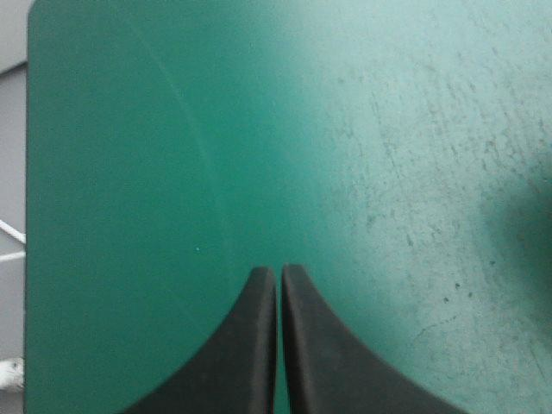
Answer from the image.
distance from camera to the spot at pixel column 96, row 144?
Answer:
approx. 17.4 inches
Quick one: the spot at pixel column 123, row 271 or the spot at pixel column 197, row 394, which is farther out from the camera?
Answer:
the spot at pixel column 123, row 271
how far is the spot at pixel column 197, row 394 from the spot at pixel column 105, row 291 in real life
Answer:
approx. 14.3 inches
what depth is the spot at pixel column 521, row 85 at
Answer:
approx. 13.6 inches
What's the camera's distance to the spot at pixel column 164, row 389?
Answer:
approx. 2.6 inches
the spot at pixel column 427, row 77 further than 7.4 inches from cam
Reply YES or NO.
Answer:
YES
In this picture, how far from the camera is the spot at pixel column 105, row 291?
Answer:
approx. 15.4 inches
